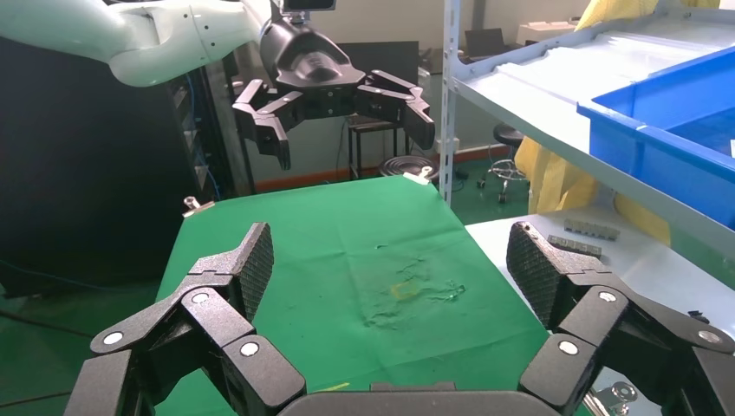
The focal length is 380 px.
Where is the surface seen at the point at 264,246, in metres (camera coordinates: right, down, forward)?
(-0.040, 0.013, 0.144)

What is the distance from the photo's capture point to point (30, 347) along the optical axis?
1.608 meters

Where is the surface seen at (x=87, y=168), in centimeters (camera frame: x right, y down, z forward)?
(-117.9, -18.2, 156.1)

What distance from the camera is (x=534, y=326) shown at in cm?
55.2

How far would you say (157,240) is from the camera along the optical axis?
5.882ft

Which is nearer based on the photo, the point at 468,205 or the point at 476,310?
the point at 476,310

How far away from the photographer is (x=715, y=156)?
285 millimetres

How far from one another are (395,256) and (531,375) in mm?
632

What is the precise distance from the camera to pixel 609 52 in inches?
29.16

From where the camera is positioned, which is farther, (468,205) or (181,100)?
(468,205)

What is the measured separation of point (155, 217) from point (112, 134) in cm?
40.2

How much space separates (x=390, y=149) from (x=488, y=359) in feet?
7.293

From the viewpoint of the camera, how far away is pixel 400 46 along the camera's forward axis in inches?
80.40

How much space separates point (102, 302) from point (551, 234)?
1994 mm

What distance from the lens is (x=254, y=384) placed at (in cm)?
7.3

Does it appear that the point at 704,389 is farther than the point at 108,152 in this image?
No

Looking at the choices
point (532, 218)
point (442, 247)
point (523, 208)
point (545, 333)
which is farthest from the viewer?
point (523, 208)

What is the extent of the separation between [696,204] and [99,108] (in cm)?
180.1

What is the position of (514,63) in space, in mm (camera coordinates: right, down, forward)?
(293, -301, 763)

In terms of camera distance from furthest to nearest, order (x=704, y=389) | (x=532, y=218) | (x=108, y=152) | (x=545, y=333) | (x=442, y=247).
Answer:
(x=108, y=152) → (x=532, y=218) → (x=442, y=247) → (x=545, y=333) → (x=704, y=389)

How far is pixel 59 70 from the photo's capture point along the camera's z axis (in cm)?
137.3

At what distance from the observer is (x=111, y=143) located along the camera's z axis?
153.2cm

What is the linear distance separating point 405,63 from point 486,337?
1.844 metres
